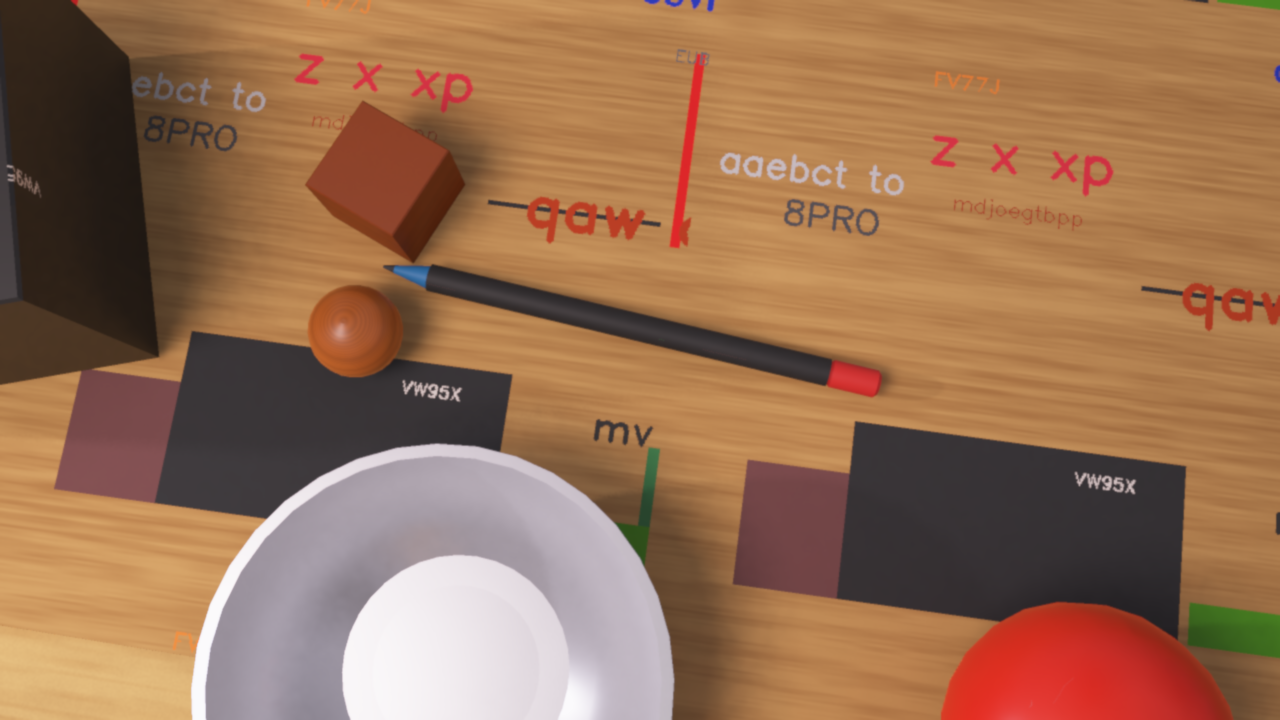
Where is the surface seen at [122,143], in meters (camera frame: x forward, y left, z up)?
(0.319, 0.152, 0.063)

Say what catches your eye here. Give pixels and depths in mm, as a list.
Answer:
- pen (643,328): 313 mm
- cube (387,181): 299 mm

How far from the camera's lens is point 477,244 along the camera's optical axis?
1.068ft

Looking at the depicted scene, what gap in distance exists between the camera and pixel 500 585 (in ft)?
0.995

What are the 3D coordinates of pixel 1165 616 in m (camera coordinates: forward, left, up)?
(0.306, -0.148, -0.072)

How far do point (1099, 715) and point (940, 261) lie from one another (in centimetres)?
13.7

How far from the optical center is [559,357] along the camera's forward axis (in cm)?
31.9

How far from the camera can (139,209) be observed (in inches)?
12.72

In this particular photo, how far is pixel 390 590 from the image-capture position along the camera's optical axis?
0.303m

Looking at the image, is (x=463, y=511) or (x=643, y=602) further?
(x=463, y=511)

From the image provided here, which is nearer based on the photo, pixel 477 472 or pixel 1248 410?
pixel 477 472

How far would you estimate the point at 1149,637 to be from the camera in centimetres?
25.6

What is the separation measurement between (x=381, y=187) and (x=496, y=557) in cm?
10.7

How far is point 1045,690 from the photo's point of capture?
24.8 cm

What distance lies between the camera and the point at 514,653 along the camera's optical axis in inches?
11.81

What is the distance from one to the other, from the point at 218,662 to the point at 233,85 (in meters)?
0.173
